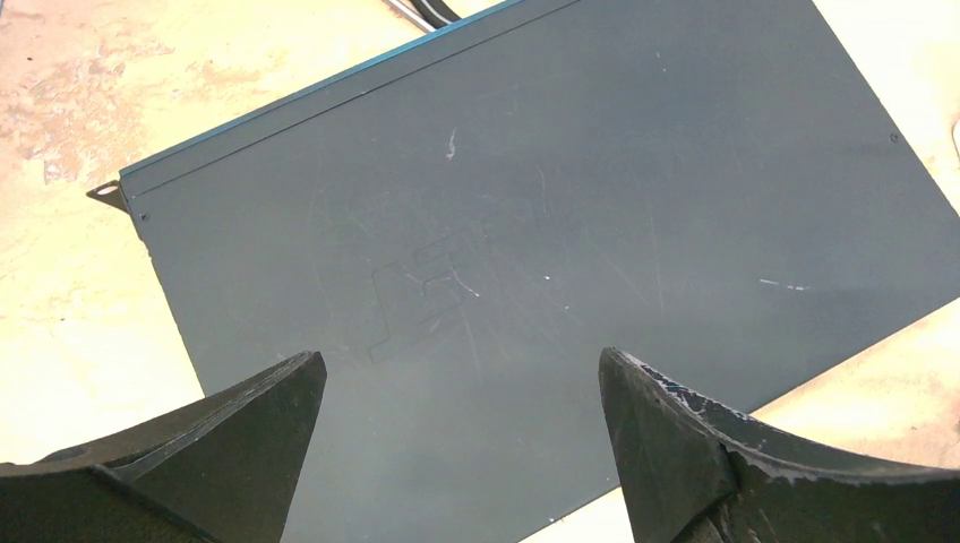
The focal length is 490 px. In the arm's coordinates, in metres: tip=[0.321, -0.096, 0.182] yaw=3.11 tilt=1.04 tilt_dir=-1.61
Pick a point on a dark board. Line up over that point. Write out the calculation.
Dark board: at (611, 172)
Where the gripper would land: (468, 367)
Error right in the picture ≈ 0.085 m
Error up in the picture ≈ 0.115 m
Picture right, in the arm's axes = (cos(yaw), sin(yaw)) = (cos(3.11), sin(3.11)) = (-1.000, 0.032)
Picture up, in the arm's axes = (-sin(yaw), cos(yaw)) = (-0.032, -1.000)
Move = error right · picture right + error up · picture up = 0.085 · (-1.000, 0.032) + 0.115 · (-0.032, -1.000) = (-0.089, -0.112) m
Target = tip + move = (0.321, -0.096) + (-0.089, -0.112) = (0.232, -0.208) m
Length of the move = √((-0.089)² + (-0.112)²) = 0.143 m
Lined up before the move (within 0.02 m)? 0.143 ≥ 0.02, so no
